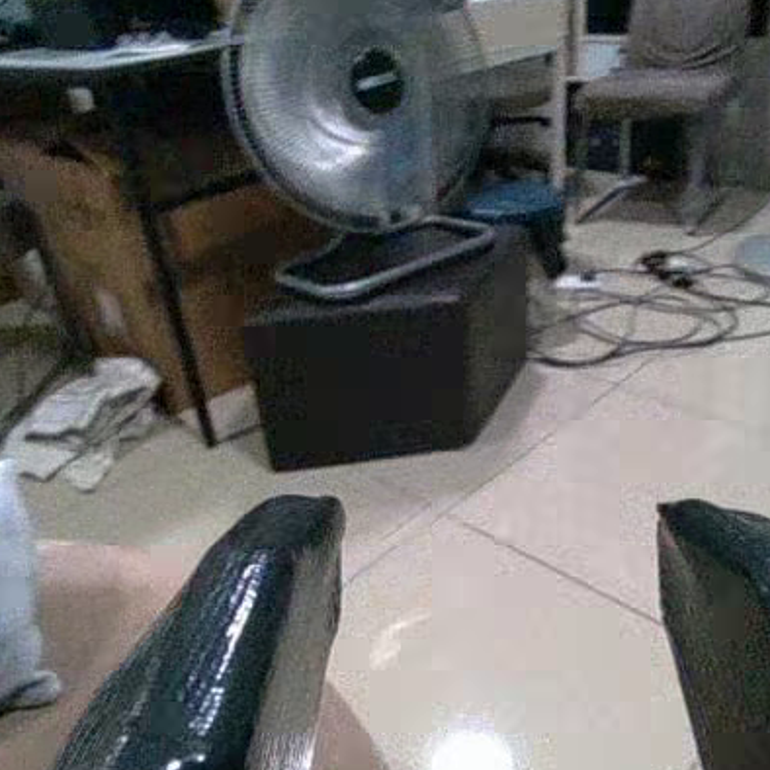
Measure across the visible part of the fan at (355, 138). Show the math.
True size ≈ 38.7 cm
Opposite edges: (243, 144), (485, 133)
Size in pixels = √((485 - 243)² + (144 - 133)²) = 242 px
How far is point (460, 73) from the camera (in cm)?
125.5
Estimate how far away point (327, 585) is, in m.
0.10
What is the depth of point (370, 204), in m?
1.23
